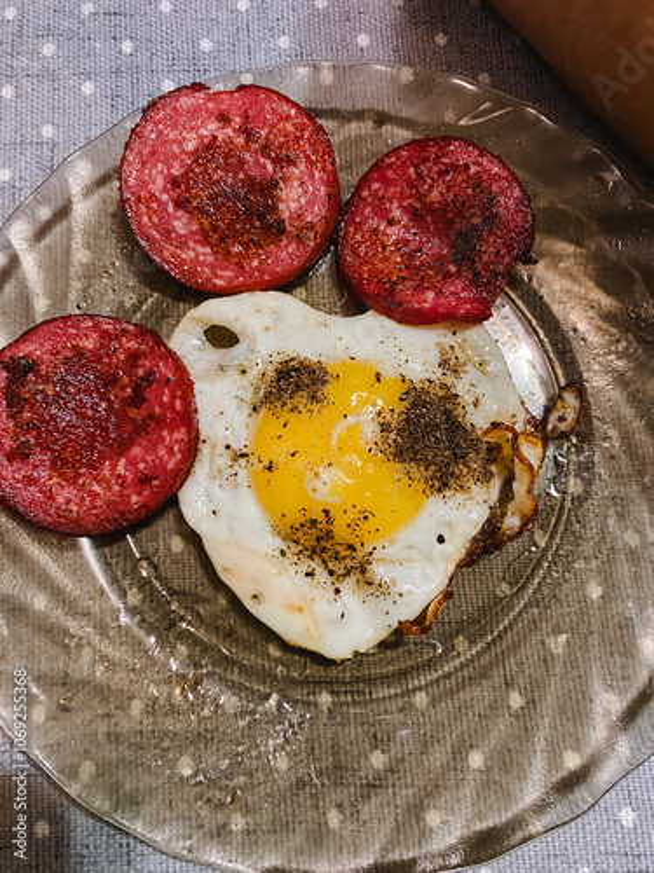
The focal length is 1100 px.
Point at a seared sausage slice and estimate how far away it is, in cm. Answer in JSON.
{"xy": [231, 187], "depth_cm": 27.4}
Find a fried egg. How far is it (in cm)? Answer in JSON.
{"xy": [349, 463], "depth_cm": 26.5}
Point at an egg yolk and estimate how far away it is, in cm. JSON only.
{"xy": [333, 461], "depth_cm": 26.4}
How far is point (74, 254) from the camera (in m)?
0.286
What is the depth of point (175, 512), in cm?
28.3
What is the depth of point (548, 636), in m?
0.281
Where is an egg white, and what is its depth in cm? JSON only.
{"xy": [252, 522], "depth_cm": 27.1}
